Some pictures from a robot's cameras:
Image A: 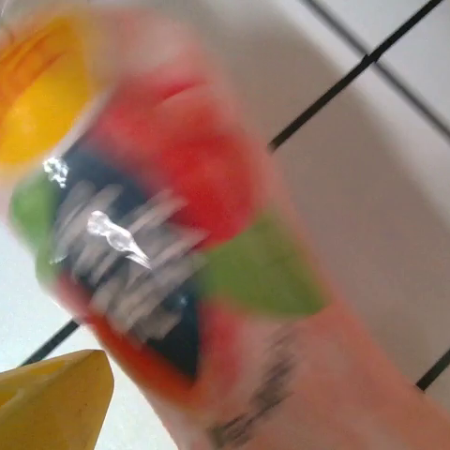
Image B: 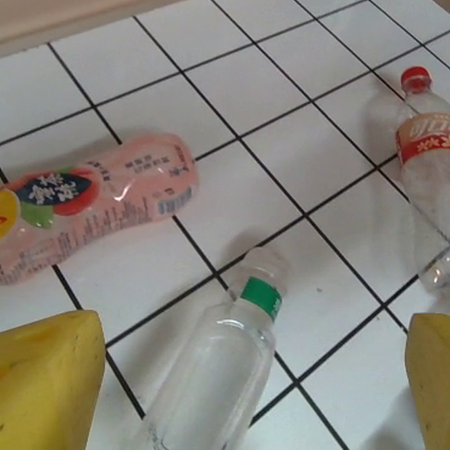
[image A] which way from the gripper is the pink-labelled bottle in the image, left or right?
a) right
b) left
b

